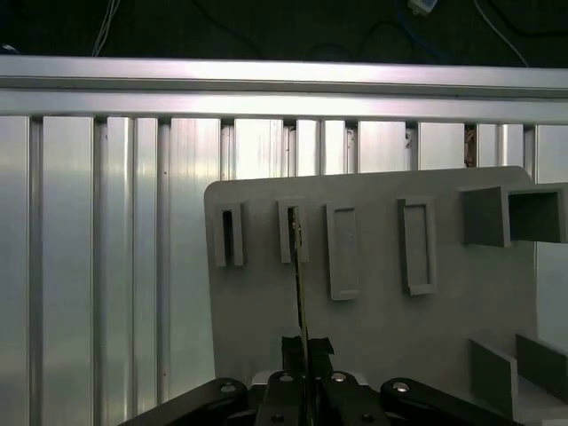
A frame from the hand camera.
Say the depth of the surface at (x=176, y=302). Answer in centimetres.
About 22 cm from the camera.

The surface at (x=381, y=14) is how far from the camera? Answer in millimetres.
Roughly 1061 mm.

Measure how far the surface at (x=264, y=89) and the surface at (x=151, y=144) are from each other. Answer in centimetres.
I get 8 cm.

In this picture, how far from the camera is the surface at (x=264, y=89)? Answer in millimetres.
It's roughly 228 mm from the lens.

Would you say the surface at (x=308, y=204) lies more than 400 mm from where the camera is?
no

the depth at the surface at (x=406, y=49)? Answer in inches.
42 in, roughly.

